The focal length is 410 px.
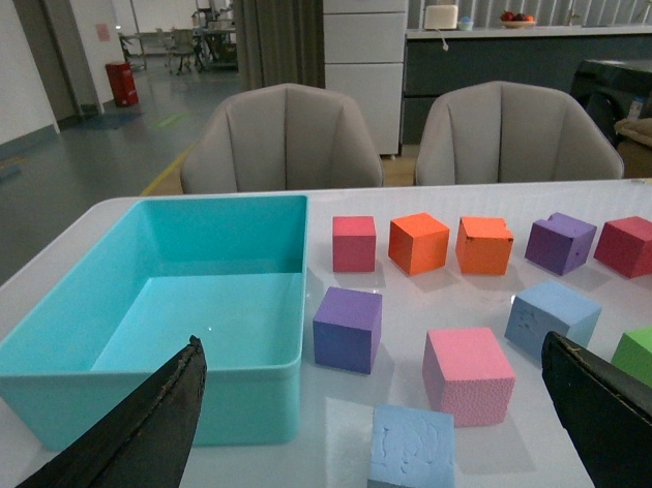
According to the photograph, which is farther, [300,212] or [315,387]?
[300,212]

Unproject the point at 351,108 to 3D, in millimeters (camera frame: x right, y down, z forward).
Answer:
(62, -334, 1019)

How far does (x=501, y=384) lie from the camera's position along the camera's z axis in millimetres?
335

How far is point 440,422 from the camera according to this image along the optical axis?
299 mm

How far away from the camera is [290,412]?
0.330m

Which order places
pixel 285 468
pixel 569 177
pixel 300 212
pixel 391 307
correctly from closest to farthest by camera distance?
1. pixel 285 468
2. pixel 391 307
3. pixel 300 212
4. pixel 569 177

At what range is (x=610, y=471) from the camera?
7.9 cm

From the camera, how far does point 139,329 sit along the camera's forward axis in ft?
1.620

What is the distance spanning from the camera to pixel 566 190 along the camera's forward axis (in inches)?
32.77

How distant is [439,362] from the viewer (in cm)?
35.0

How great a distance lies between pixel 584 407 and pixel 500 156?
1098 millimetres

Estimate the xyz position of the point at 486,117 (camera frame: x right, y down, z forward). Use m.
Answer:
(0.409, -0.322, 1.051)

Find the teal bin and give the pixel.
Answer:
(56, 400)

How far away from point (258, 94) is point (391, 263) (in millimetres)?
654

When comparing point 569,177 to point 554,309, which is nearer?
point 554,309

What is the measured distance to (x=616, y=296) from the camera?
528mm

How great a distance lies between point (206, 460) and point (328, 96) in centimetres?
89.1

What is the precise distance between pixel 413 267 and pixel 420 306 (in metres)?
0.068
